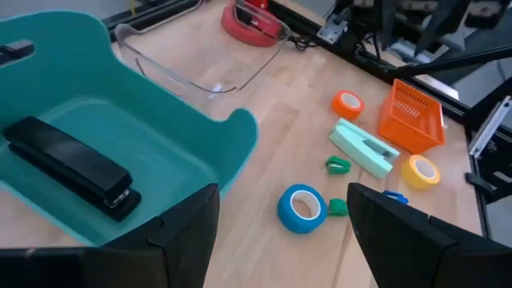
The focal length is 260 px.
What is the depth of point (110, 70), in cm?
33.2
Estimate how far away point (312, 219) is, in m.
0.324
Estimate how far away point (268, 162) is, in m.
0.392
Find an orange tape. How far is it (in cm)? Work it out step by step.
Position in the image: (347, 104)
Endpoints: (335, 96), (359, 114)
Apparent span = √((359 − 335)² + (114 − 96)²) = 30 px
Physical span ≈ 5.8 cm
Distance = focal length × physical span ÷ apparent span = 260 × 5.8 ÷ 30 = 50.3 cm
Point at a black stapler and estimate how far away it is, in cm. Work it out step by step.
Position in the image: (91, 175)
Endpoints: (14, 123), (136, 205)
Apparent span = √((136 − 14)² + (205 − 123)²) = 147 px
Physical span ≈ 14.9 cm
Distance = focal length × physical span ÷ apparent span = 260 × 14.9 ÷ 147 = 26.4 cm
